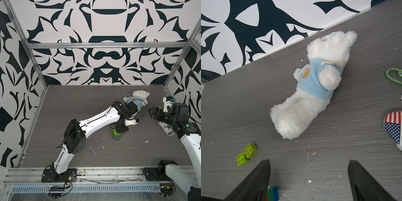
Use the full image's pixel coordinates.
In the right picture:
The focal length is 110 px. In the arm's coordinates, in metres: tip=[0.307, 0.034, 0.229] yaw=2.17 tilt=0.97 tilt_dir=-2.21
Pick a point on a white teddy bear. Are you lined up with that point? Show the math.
White teddy bear: pixel (313, 86)
Where the gripper would land if it went straight down: (349, 160)
Gap right in the picture ≈ -0.057 m
Gap up in the picture ≈ 0.155 m
Picture right, in the arm's axes = (cos(yaw), sin(yaw)) = (cos(2.17), sin(2.17)) = (-0.564, 0.826)
Picture up, in the arm's axes = (-sin(yaw), cos(yaw)) = (-0.826, -0.564)
Move = gap right * picture right + gap up * picture up = -0.057 * (-0.564, 0.826) + 0.155 * (-0.826, -0.564) = (-0.096, -0.135) m
Goal = tip + move = (0.307, 0.034) + (-0.096, -0.135) = (0.211, -0.101) m
Length of the move = sqrt((-0.096)^2 + (-0.135)^2) = 0.166 m
Lined up (within 0.02 m)? 0.166 >= 0.02, so no
